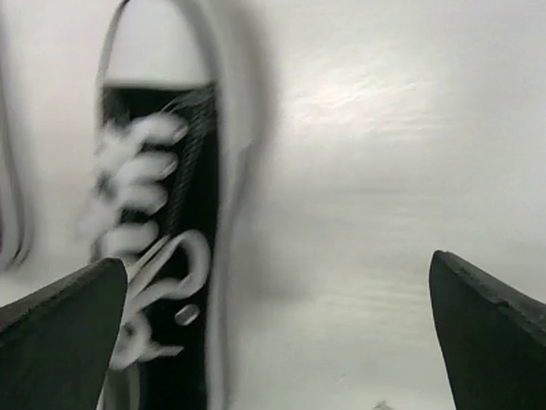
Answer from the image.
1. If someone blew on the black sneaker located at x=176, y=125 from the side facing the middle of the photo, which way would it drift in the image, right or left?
left
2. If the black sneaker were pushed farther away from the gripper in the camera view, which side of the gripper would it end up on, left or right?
left
